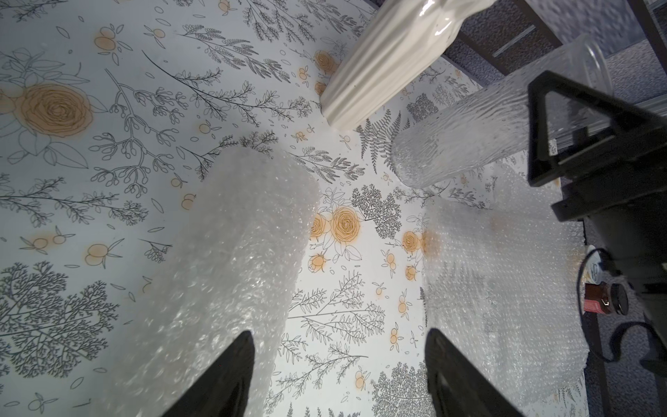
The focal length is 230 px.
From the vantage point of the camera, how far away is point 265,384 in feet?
0.695

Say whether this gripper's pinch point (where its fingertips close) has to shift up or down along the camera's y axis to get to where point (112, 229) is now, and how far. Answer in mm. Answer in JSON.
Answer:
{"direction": "up", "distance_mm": 35}

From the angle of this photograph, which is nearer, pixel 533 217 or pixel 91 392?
pixel 91 392

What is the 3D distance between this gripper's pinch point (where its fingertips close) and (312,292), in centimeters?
16.0

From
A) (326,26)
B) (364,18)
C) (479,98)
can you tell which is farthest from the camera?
(364,18)

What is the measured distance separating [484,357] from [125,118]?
0.519m

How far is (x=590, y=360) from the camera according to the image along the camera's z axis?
555 mm

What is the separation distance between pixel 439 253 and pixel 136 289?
0.349 metres

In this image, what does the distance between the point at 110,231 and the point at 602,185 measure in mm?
344

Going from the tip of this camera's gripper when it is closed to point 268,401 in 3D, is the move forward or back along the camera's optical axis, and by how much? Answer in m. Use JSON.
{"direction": "forward", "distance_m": 0.119}

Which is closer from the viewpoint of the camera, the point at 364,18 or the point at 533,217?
the point at 364,18

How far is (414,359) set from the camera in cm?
30.0

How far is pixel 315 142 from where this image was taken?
0.278 m

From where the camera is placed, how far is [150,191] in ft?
0.639

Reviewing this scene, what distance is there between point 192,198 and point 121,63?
0.394 feet

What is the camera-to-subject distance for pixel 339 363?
0.251 metres

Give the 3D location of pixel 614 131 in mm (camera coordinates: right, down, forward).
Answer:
(173, -44, 145)

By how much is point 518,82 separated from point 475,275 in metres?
0.278

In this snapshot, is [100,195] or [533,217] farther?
[533,217]

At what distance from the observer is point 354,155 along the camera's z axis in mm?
302

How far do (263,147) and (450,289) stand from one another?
1.053 feet

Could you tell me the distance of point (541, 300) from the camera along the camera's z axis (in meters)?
0.432

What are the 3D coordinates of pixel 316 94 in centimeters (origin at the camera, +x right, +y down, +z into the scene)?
(-2.5, -13.0, 28.8)

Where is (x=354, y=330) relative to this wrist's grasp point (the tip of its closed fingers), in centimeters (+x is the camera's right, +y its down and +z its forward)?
(2.0, 8.1, 17.1)

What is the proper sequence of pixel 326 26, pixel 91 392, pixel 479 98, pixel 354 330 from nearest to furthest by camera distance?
pixel 91 392
pixel 479 98
pixel 354 330
pixel 326 26

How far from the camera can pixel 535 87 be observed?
0.180 meters

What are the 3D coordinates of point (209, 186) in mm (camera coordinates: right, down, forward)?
(-117, -18, 215)
